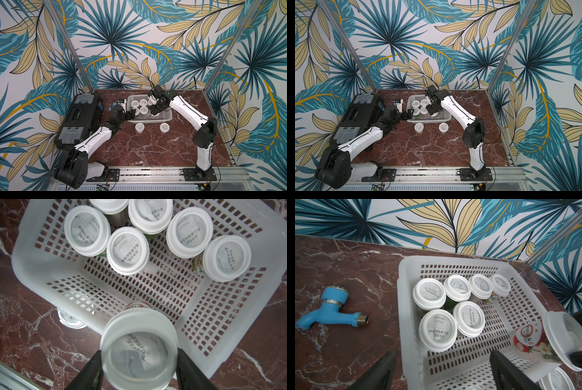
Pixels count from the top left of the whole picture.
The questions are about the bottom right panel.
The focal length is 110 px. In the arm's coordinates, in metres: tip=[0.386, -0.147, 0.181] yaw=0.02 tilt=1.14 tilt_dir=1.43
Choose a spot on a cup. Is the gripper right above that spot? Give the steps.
Cup: pixel (535, 341)
Going straight down, the gripper lands at: (416, 369)
Offset right in the picture: about 0.153 m
Offset up in the picture: about 0.026 m
Picture right, in the arm's axes = (cos(yaw), sin(yaw)) = (cos(0.02), sin(0.02)) = (1.000, 0.020)
Picture up, in the arm's axes = (-sin(yaw), cos(yaw)) = (-0.020, 1.000)
Move = offset right * picture right + offset up * picture up = 0.153 * (1.000, 0.020) + 0.026 * (-0.020, 1.000) = (0.152, 0.029) m
Goal = tip + move = (0.386, -0.147) + (0.152, 0.029) = (0.538, -0.118) m
Distance to move = sqrt(0.152^2 + 0.029^2) = 0.155 m
Lined up (within 0.02 m)? 0.155 >= 0.02, so no
